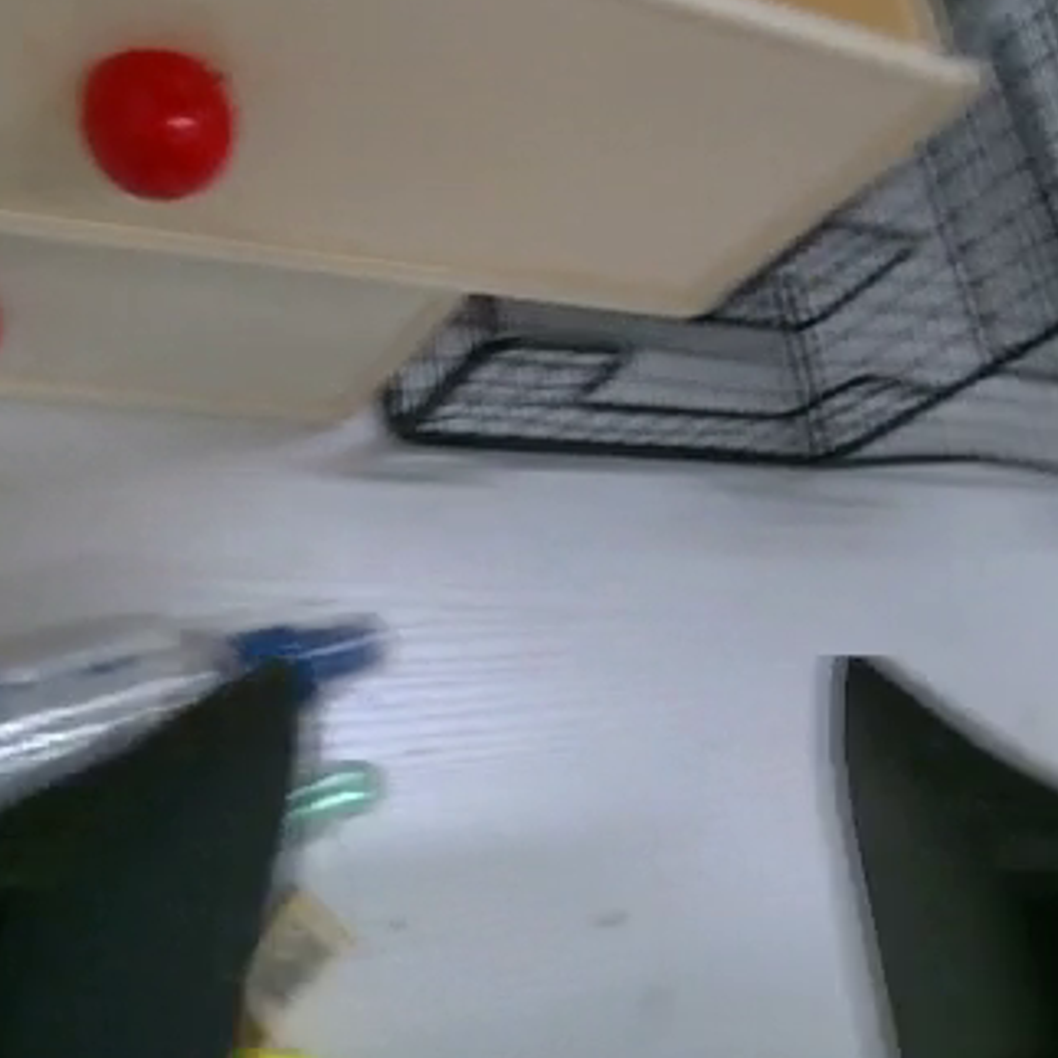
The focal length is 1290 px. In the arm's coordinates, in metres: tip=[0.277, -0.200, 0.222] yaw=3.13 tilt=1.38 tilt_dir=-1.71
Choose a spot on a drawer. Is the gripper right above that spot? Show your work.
Drawer: at (558, 34)
Going straight down, the gripper lands at: (113, 937)
Error right in the picture ≈ -0.012 m (as if seen from straight overhead; perspective puts the point's pixel right of the landing spot)
Error up in the picture ≈ 0.080 m
Picture right, in the arm's axes = (cos(yaw), sin(yaw)) = (cos(3.13), sin(3.13)) = (-1.000, 0.012)
Picture up, in the arm's axes = (-sin(yaw), cos(yaw)) = (-0.012, -1.000)
Move = error right × picture right + error up × picture up = -0.012 × (-1.000, 0.012) + 0.080 × (-0.012, -1.000) = (0.011, -0.080) m
New position = tip + move = (0.277, -0.200) + (0.011, -0.080) = (0.288, -0.280) m
Length of the move = √(0.011² + (-0.080)²) = 0.081 m
Lined up (within 0.02 m)? 0.081 ≥ 0.02, so no
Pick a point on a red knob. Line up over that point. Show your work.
Red knob: at (158, 116)
Going straight down, the gripper lands at: (113, 937)
Error right in the picture ≈ -0.054 m (as if seen from straight overhead; perspective puts the point's pixel right of the landing spot)
Error up in the picture ≈ 0.063 m
Picture right, in the arm's axes = (cos(yaw), sin(yaw)) = (cos(3.13), sin(3.13)) = (-1.000, 0.012)
Picture up, in the arm's axes = (-sin(yaw), cos(yaw)) = (-0.012, -1.000)
Move = error right × picture right + error up × picture up = -0.054 × (-1.000, 0.012) + 0.063 × (-0.012, -1.000) = (0.053, -0.064) m
New position = tip + move = (0.277, -0.200) + (0.053, -0.064) = (0.330, -0.264) m
Length of the move = √(0.053² + (-0.064)²) = 0.083 m
Lined up before the move (within 0.02 m)? 0.083 ≥ 0.02, so no
